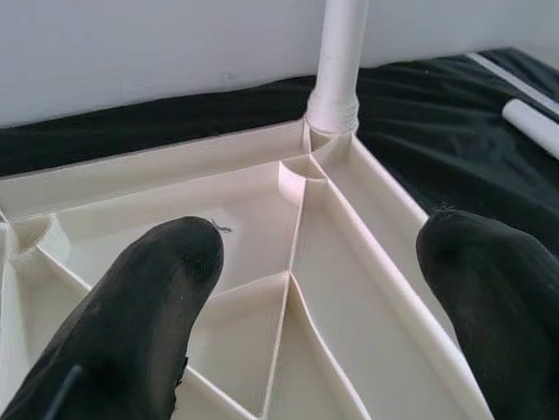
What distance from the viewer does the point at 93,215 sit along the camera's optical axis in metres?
0.30

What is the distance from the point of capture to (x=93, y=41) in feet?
1.17

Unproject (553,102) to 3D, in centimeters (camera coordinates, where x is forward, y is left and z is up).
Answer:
(51.8, -35.6, 14.0)

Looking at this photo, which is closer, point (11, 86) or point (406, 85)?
point (11, 86)

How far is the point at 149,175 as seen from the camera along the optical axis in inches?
13.64

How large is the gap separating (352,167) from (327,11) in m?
0.13

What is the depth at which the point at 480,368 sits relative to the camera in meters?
0.07

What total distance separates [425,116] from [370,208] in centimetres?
19.8

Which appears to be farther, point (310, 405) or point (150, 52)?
point (150, 52)

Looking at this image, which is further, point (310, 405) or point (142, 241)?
point (310, 405)

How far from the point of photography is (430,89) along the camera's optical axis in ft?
1.67

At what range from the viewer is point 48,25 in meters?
0.34

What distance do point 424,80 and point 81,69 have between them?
395 millimetres

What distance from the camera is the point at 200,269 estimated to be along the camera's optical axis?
86mm

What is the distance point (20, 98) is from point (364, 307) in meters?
0.34

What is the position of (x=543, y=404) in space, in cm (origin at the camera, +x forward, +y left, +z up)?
(6.0, -4.0, -3.0)

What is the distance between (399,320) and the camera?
0.27 metres

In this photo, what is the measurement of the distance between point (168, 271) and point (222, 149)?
295 mm

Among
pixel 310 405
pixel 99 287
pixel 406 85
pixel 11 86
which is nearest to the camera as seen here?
pixel 99 287

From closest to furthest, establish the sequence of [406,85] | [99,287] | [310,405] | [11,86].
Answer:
[99,287]
[310,405]
[11,86]
[406,85]

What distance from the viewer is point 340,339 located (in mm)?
262

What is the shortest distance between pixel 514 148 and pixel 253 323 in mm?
353

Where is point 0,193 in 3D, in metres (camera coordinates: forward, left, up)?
(0.303, 0.207, 0.012)
